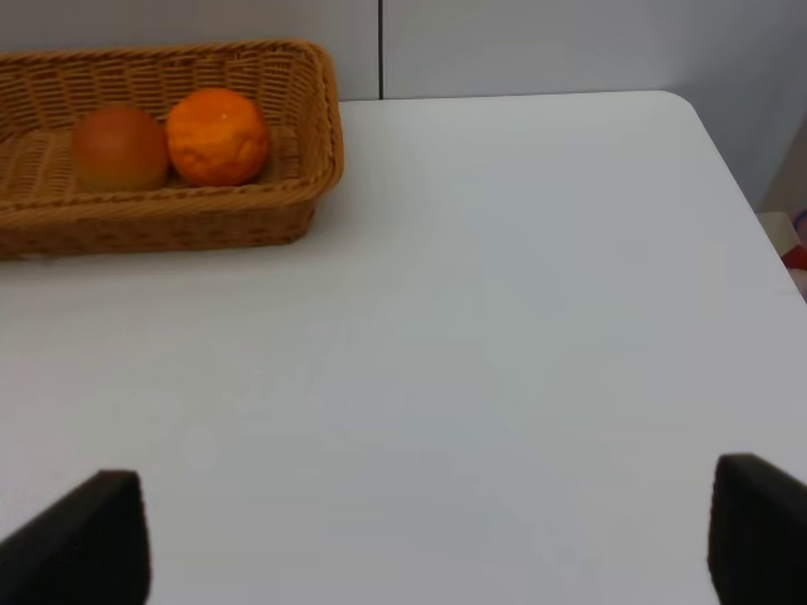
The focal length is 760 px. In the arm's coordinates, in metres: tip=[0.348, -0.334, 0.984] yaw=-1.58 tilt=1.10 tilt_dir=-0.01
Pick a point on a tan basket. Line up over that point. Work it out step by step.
Tan basket: pixel (52, 217)
Spot straight below the gripper: below the image
Error right in the image ≈ -0.217 m
Error up in the image ≈ 0.289 m
Image right, in the arm's axes = (cos(yaw), sin(yaw)) = (cos(-1.58), sin(-1.58)) = (-0.009, -1.000)
Image up, in the arm's axes = (-sin(yaw), cos(yaw)) = (1.000, -0.009)
Move = error right × image right + error up × image up = -0.217 × (-0.009, -1.000) + 0.289 × (1.000, -0.009) = (0.291, 0.214) m
New position = tip + move = (0.348, -0.334) + (0.291, 0.214) = (0.639, -0.120) m
Distance to move = √(0.291² + 0.214²) = 0.361 m
Lined up before the move (within 0.02 m)? 0.361 ≥ 0.02, so no
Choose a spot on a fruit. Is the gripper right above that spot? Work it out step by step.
Fruit: pixel (217, 129)
Spot straight below the gripper: below the image
Error right in the image ≈ -0.129 m
Error up in the image ≈ 0.374 m
Image right, in the arm's axes = (cos(yaw), sin(yaw)) = (cos(-1.58), sin(-1.58)) = (-0.009, -1.000)
Image up, in the arm's axes = (-sin(yaw), cos(yaw)) = (1.000, -0.009)
Move = error right × image right + error up × image up = -0.129 × (-0.009, -1.000) + 0.374 × (1.000, -0.009) = (0.375, 0.126) m
New position = tip + move = (0.348, -0.334) + (0.375, 0.126) = (0.723, -0.208) m
Distance to move = √(0.375² + 0.126²) = 0.396 m
Lined up (within 0.02 m)? 0.396 ≥ 0.02, so no
